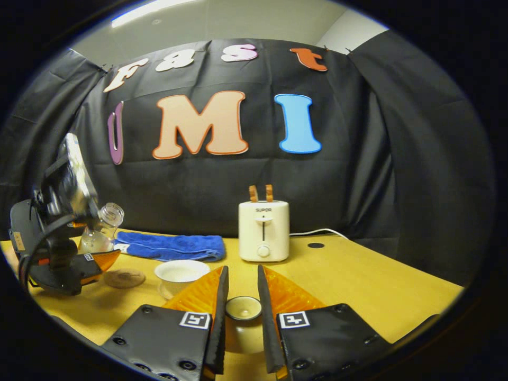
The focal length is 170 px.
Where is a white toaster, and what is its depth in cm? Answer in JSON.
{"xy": [262, 216], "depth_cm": 40.1}
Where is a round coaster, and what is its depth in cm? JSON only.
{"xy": [125, 278], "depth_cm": 25.1}
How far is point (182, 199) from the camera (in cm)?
65.0
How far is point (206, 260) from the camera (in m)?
0.413
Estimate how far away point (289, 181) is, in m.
0.628
